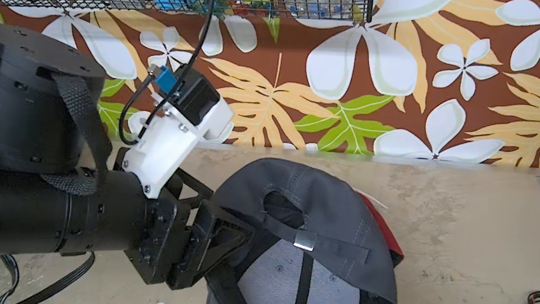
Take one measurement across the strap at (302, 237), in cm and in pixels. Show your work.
Physical size: about 11.1 cm
Edges: (264, 224), (366, 260)
Apparent size = sqrt((366 - 264)^2 + (260 - 224)^2) = 108 px
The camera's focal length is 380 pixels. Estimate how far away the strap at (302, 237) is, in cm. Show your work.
Depth = focal length * physical size / apparent size = 380 * 11.1 / 108 = 39.1 cm
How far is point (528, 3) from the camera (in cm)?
53.8
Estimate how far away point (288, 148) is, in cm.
76.0
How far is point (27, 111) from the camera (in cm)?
19.6
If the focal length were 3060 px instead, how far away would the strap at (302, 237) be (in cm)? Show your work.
Depth = focal length * physical size / apparent size = 3060 * 11.1 / 108 = 314.5 cm
